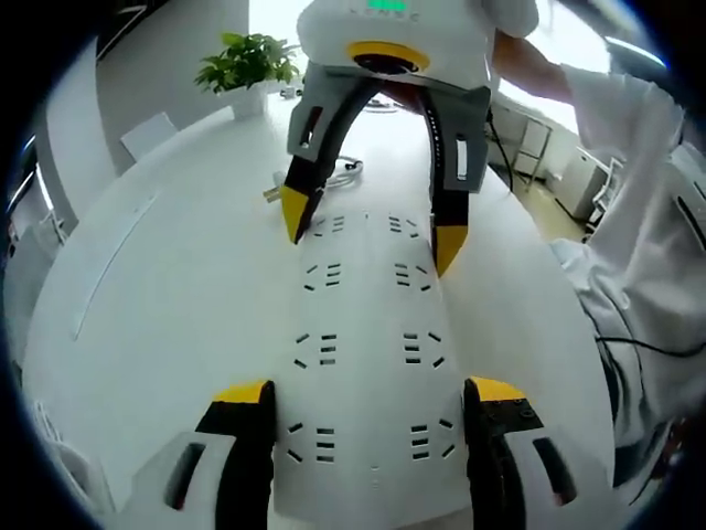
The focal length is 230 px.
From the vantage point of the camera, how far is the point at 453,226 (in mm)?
135

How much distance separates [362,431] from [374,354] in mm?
36

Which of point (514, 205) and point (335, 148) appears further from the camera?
point (514, 205)

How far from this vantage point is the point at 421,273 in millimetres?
141

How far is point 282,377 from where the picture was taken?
0.098 m

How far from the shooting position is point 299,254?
18.4cm

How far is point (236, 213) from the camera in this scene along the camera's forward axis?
223 millimetres

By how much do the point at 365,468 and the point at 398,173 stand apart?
0.298m

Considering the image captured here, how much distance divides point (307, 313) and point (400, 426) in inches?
2.94

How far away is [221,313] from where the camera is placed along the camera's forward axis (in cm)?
14.7

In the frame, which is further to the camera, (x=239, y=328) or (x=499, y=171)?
(x=499, y=171)

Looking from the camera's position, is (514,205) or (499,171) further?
(499,171)

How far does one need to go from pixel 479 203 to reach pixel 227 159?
418mm

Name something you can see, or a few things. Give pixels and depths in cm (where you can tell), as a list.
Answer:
- white table (166, 288): 15.7 cm
- potted plant (248, 66)
- long white power strip (363, 320): 11.6 cm

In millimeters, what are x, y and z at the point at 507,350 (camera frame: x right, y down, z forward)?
(99, 51, 133)

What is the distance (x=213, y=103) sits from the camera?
1341 mm

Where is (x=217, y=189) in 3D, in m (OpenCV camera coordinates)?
(-0.203, -0.120, 0.262)

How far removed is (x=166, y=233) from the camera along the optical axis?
0.207 meters
